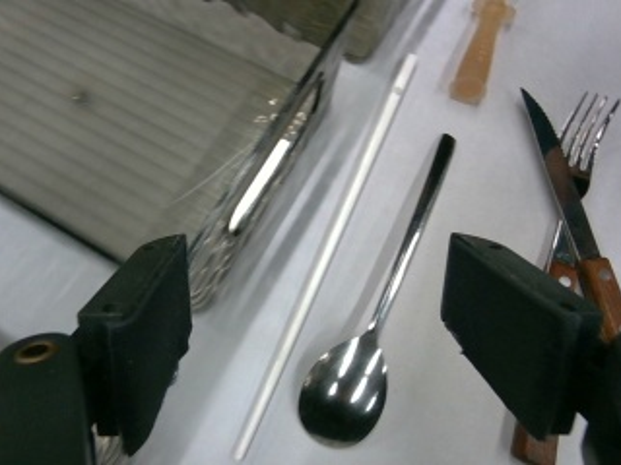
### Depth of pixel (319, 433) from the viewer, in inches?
I'd estimate 7.6 in.

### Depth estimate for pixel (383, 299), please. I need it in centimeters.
I'd estimate 21.8 cm.

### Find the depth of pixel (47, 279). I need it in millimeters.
Maybe 204 mm.

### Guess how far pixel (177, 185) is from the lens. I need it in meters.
Maybe 0.226 m.

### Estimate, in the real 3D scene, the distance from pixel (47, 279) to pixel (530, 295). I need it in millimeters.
It's about 214 mm.

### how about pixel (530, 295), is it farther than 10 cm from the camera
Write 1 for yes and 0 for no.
0

